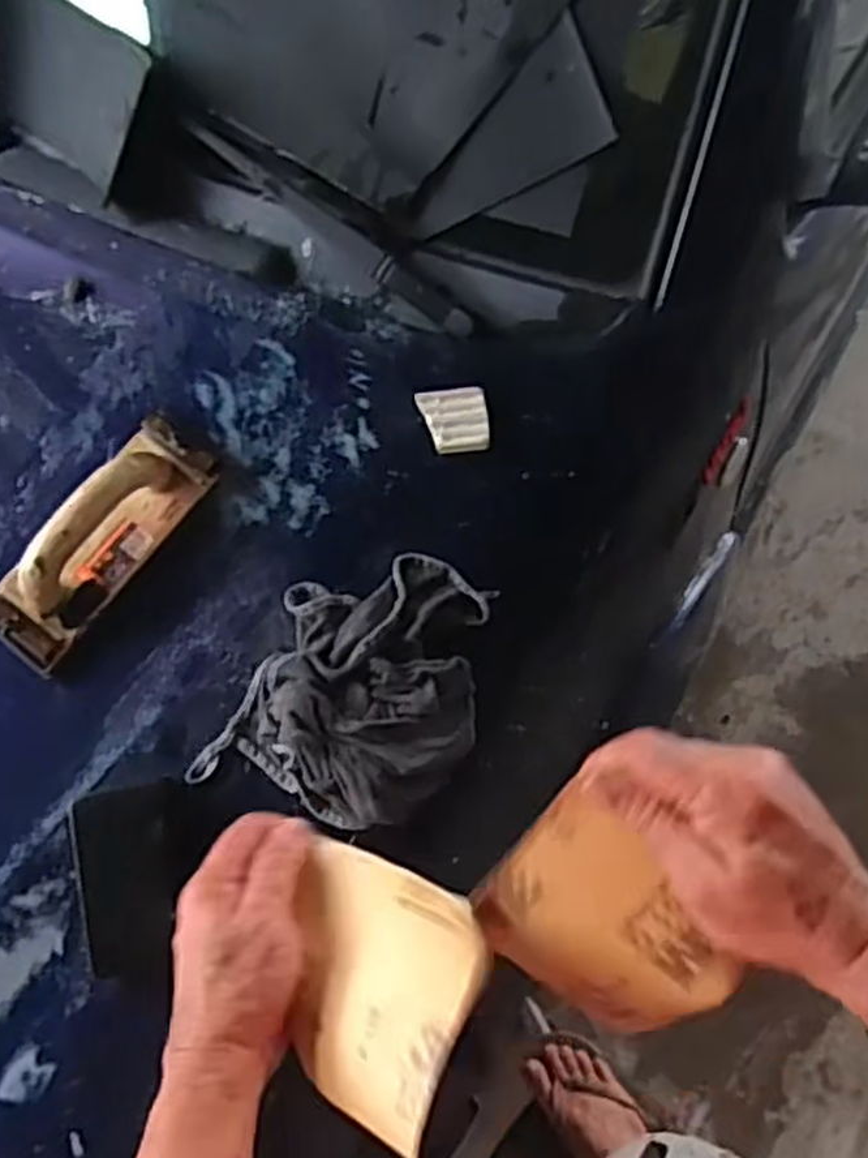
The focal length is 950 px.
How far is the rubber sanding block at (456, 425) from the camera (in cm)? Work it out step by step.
Edge pixels: (417, 409), (488, 409)
Physical size: about 5.8 cm
Size in the image = 488 - 417 = 71 px
Distance = focal length * physical size / size in the image = 950 * 5.8 / 71 = 77.6 cm
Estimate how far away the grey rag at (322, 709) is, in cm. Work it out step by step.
Edge pixels: (441, 560), (304, 811)
Physical size: about 22.1 cm
Size in the image = sqrt((441 - 304)^2 + (811 - 560)^2) = 286 px
Distance = focal length * physical size / size in the image = 950 * 22.1 / 286 = 73.4 cm
